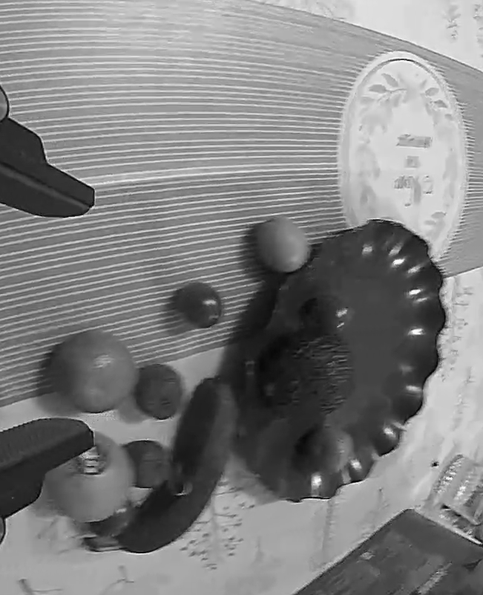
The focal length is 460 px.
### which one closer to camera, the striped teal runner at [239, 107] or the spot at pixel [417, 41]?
the striped teal runner at [239, 107]

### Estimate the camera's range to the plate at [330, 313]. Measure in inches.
about 12.7 in

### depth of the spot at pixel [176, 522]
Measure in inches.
about 11.1 in

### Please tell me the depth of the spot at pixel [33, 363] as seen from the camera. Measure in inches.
about 9.2 in

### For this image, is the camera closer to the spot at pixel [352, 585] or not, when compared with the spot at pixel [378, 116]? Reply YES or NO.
NO

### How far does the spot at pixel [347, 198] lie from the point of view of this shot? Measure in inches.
about 13.4 in

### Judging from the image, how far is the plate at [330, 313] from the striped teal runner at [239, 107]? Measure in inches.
about 6.1 in

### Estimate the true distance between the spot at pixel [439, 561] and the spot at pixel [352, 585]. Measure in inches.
about 4.3 in

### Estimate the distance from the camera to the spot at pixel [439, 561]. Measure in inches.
about 17.4 in

